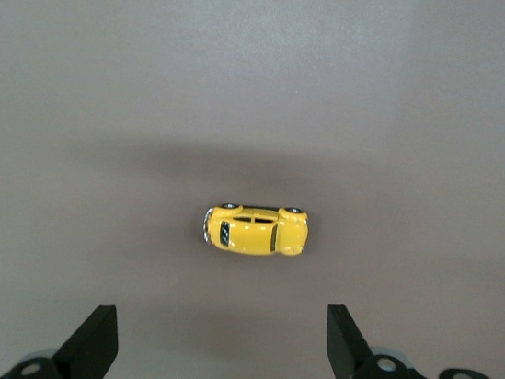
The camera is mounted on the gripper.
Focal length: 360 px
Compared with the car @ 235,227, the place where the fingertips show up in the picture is lower.
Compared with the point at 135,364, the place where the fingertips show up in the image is higher.
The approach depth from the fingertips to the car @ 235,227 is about 194 millimeters.
